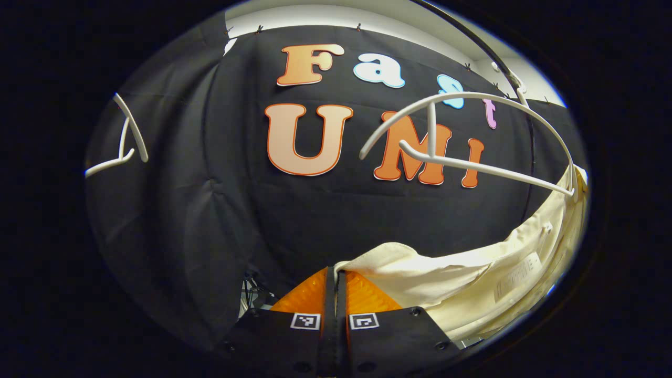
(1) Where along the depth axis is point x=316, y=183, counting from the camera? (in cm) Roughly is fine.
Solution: Somewhere near 65 cm.
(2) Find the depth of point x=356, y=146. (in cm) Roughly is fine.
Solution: I'd say 61 cm.
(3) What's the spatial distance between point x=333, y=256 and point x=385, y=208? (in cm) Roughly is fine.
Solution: About 36 cm.
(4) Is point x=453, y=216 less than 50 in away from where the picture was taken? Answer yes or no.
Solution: Yes.
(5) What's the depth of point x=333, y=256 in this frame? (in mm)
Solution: Around 747 mm.
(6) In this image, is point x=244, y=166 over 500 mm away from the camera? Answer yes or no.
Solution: Yes.
